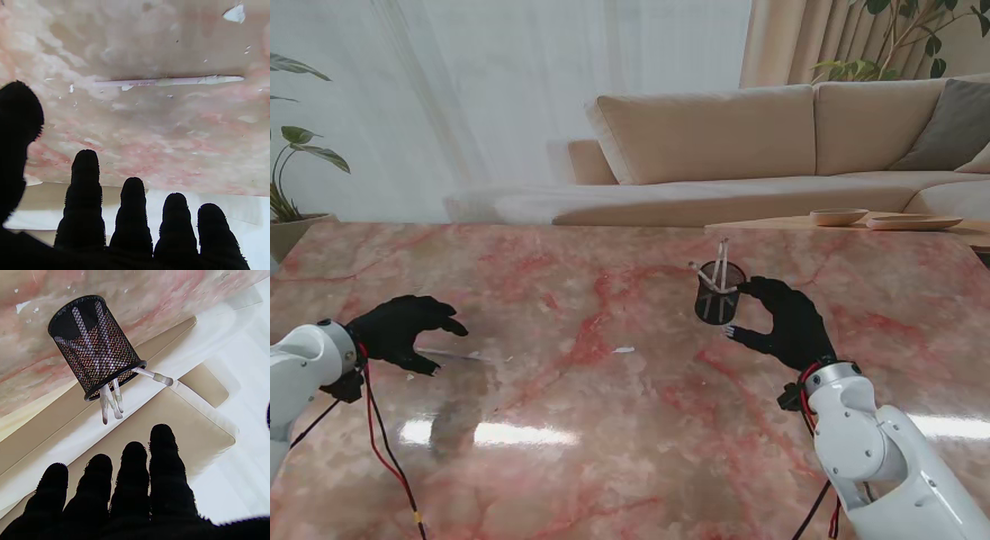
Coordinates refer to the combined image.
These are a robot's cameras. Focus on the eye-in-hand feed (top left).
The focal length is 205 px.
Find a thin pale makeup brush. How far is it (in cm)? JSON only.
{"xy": [169, 81], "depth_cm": 20.8}
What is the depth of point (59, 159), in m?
0.48
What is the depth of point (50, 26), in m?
0.18
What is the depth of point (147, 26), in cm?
16.1
